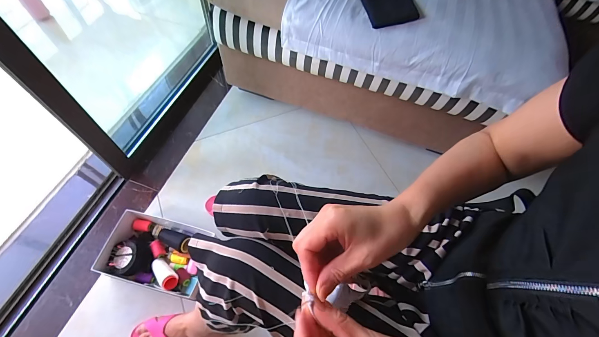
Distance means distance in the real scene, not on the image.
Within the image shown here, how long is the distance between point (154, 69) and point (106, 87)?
0.25 m

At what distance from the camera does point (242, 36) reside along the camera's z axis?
901mm

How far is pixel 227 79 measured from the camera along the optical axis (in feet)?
3.85

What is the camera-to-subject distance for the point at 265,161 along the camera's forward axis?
108.5 centimetres

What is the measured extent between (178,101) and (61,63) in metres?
0.60

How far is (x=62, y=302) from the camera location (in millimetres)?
762

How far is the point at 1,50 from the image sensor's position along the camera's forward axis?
20.09 inches

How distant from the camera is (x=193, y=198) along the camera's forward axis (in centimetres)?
94.9

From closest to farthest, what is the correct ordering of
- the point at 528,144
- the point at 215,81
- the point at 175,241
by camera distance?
the point at 528,144, the point at 175,241, the point at 215,81

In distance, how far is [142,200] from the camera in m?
0.93

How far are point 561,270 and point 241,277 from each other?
0.33 m

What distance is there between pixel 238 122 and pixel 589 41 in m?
1.59

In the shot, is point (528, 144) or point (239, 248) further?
point (239, 248)

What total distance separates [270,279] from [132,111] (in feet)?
3.44

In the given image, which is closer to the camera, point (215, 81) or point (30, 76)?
point (30, 76)

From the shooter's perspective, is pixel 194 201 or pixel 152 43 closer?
pixel 194 201

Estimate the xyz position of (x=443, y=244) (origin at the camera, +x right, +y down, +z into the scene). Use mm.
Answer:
(227, 119, 438)

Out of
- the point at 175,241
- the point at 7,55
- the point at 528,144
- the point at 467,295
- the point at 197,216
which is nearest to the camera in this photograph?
the point at 528,144

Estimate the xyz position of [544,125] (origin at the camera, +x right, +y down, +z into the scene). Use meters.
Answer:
(0.261, -0.046, 0.297)

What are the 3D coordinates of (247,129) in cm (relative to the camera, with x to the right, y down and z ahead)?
(-21.6, -16.3, 112.3)

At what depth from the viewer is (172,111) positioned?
1.14 m

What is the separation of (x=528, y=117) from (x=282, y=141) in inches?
33.58

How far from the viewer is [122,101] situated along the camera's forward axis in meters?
1.43
